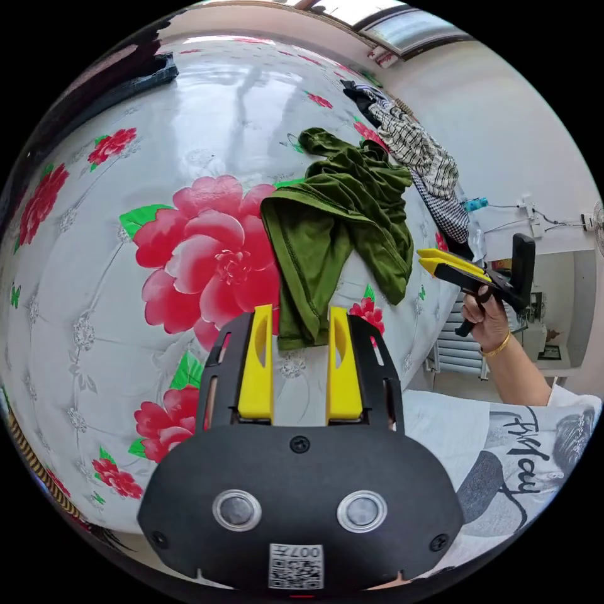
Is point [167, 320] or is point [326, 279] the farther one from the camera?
Point [326, 279]
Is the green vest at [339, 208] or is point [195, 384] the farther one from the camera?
The green vest at [339, 208]
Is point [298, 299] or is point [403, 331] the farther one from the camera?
Point [403, 331]
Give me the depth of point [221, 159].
0.170 m
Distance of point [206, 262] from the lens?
0.162 m
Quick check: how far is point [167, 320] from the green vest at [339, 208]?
0.243 m
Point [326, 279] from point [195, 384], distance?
0.190 m
